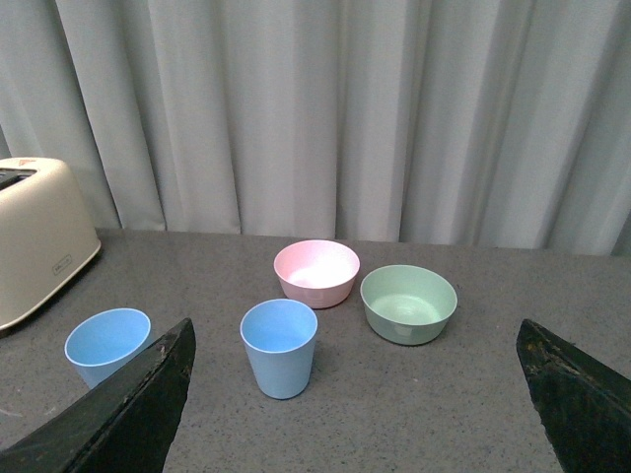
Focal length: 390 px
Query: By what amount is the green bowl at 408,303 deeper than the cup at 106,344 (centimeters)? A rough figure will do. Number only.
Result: 14
